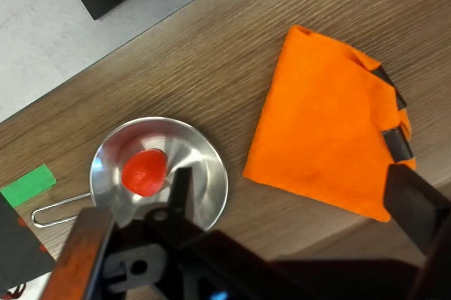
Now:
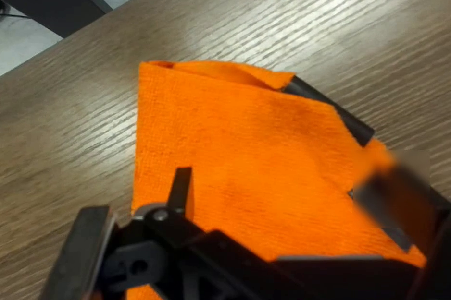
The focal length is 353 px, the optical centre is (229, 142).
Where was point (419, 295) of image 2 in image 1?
on the gripper
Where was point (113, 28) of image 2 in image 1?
out of view
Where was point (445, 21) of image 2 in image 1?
out of view
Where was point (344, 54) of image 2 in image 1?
out of view
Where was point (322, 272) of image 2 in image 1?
on the gripper
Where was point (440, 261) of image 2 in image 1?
on the gripper
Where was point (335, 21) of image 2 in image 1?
out of view
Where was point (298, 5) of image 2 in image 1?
out of view
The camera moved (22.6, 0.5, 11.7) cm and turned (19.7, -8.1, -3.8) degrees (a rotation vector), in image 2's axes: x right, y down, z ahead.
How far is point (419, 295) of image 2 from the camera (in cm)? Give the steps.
In image 1: it moves with the camera, so can't triangulate
Estimated depth: about 7.4 cm
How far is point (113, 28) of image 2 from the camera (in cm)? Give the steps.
In image 1: out of view, so can't triangulate
Estimated depth: about 22.9 cm
